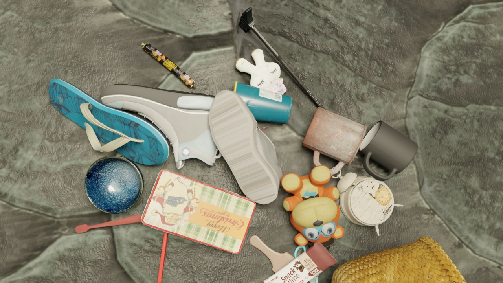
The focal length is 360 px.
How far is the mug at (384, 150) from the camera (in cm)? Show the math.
Opposite edges: (363, 139), (405, 167)
True size: about 10.6 cm
Apparent size = sqrt((405 - 363)^2 + (167 - 139)^2) = 50 px
Depth = focal length * true size / apparent size = 360 * 10.6 / 50 = 76.3 cm
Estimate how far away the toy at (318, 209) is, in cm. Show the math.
Opposite edges: (308, 175), (327, 249)
True size: about 15.3 cm
Apparent size = sqrt((327 - 308)^2 + (249 - 175)^2) = 76 px
Depth = focal length * true size / apparent size = 360 * 15.3 / 76 = 72.5 cm
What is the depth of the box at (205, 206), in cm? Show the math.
Opposite edges: (150, 196), (248, 229)
True size: about 20.5 cm
Apparent size = sqrt((248 - 150)^2 + (229 - 196)^2) = 103 px
Depth = focal length * true size / apparent size = 360 * 20.5 / 103 = 71.7 cm
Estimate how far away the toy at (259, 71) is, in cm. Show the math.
Opposite edges: (251, 51), (286, 92)
True size: about 11.4 cm
Apparent size = sqrt((286 - 251)^2 + (92 - 51)^2) = 54 px
Depth = focal length * true size / apparent size = 360 * 11.4 / 54 = 76.0 cm
